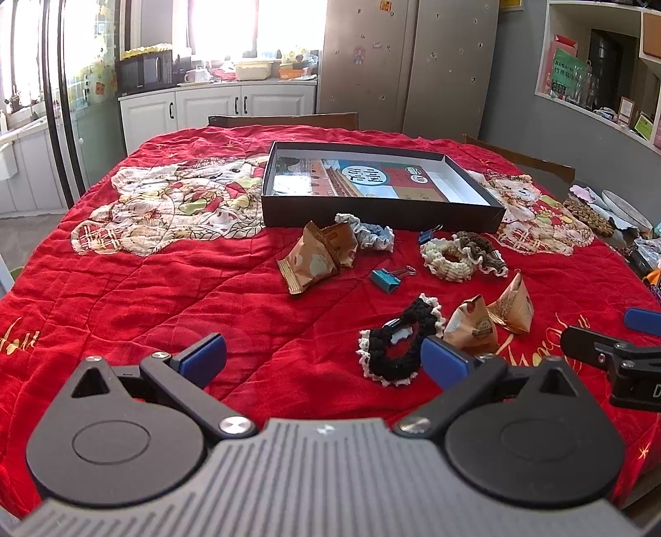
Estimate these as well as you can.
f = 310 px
Which one is less deep in the scene, point (409, 154) or point (483, 39)?
point (409, 154)
Find which of point (454, 221) and point (83, 286) lies farther from the camera.
point (454, 221)
Estimate how far from the lens point (493, 285) is.
about 295 mm
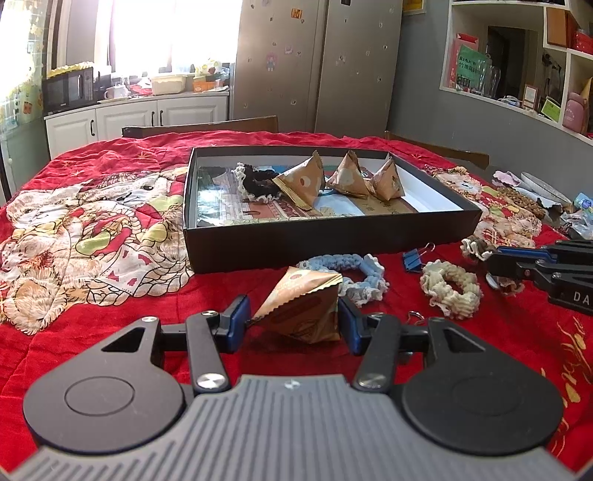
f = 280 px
Which one is less deep in the scene, point (268, 316) or point (93, 396)?
point (93, 396)
Find which of point (362, 131) and point (230, 194) lies farther from the camera.
point (362, 131)
Estimate how far from the lens point (257, 278) is.
about 206 mm
